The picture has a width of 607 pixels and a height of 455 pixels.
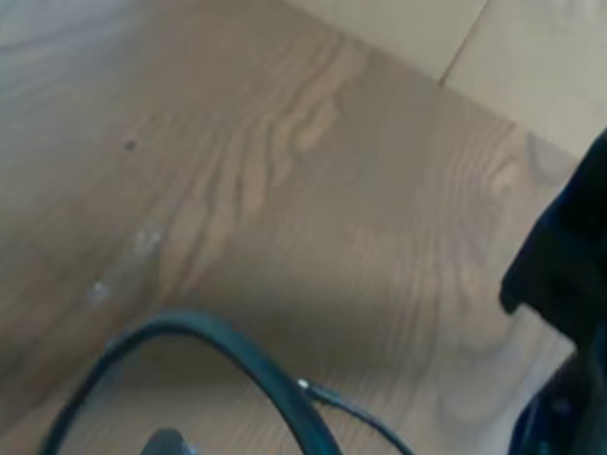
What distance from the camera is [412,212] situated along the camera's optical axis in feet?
2.172

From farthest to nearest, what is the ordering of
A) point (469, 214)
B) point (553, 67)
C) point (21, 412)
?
point (553, 67)
point (469, 214)
point (21, 412)

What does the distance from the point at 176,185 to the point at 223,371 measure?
0.172 metres

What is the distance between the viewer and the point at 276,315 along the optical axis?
1.658ft

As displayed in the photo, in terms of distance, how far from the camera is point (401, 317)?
21.79 inches

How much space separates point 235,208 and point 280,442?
0.204m

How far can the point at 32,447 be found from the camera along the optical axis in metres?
0.370

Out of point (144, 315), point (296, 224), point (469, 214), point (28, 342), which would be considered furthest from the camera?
point (469, 214)

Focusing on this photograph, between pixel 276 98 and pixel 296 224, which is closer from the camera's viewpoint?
pixel 296 224

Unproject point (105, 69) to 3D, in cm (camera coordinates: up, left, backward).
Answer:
(14.1, 17.7, -64.6)

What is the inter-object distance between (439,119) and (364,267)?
0.293 metres

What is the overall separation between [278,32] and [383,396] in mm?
476

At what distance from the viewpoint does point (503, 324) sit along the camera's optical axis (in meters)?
0.596

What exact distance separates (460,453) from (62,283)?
275 millimetres

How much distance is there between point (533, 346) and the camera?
1.930 ft

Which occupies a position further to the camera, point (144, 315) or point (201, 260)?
point (201, 260)

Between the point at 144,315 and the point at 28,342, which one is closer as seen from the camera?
the point at 28,342

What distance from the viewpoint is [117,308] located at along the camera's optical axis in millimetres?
457

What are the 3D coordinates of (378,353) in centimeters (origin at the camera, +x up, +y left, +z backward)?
(-8.7, -5.1, -51.8)

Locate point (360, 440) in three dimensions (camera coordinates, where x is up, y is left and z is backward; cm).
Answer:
(-13.0, -3.4, -45.7)

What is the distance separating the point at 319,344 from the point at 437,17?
0.492 metres

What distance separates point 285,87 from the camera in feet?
2.431

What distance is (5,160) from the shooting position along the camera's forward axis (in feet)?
1.690
